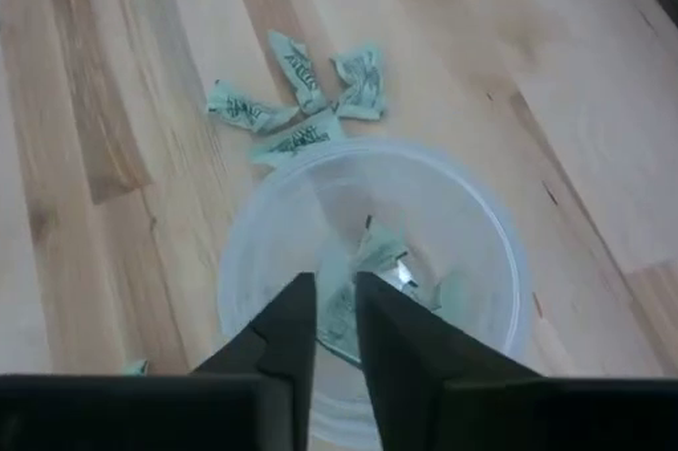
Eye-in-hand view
- How far is the pale green-and-white wrapper seen at (291, 52) from the fingertips, broken down into sideways, up-down and forward-back? Measure in mm. Number only. Positive means right and up and forward.
= -13, 56, 182
